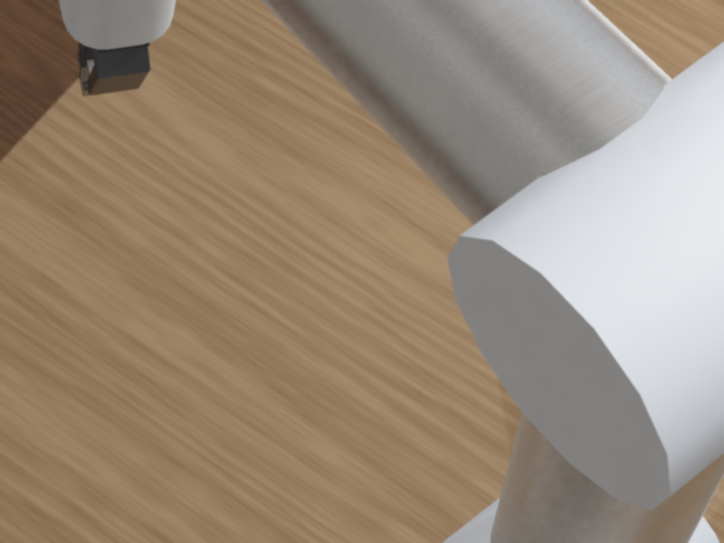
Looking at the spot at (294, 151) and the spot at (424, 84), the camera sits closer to the spot at (424, 84).
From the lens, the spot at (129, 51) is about 1.00 meters away.
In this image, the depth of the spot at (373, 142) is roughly 1.30 meters.
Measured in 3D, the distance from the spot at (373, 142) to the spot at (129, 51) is 0.32 meters.
